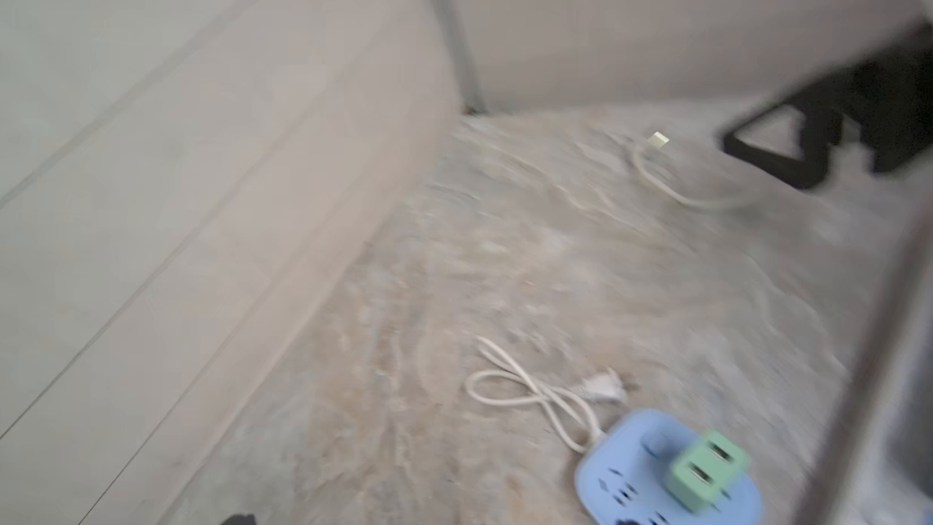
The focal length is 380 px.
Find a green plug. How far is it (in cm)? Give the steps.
Position in the image: (710, 463)
Endpoints: (677, 499), (731, 441)
Apparent span = √((731 - 677)² + (499 - 441)²) = 79 px
Real span ≈ 5.7 cm
Distance from the camera = focal length · real span / apparent span = 380 · 5.7 / 79 = 27.4 cm
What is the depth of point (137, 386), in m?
0.471
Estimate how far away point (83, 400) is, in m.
0.435
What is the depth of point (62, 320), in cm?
40.5
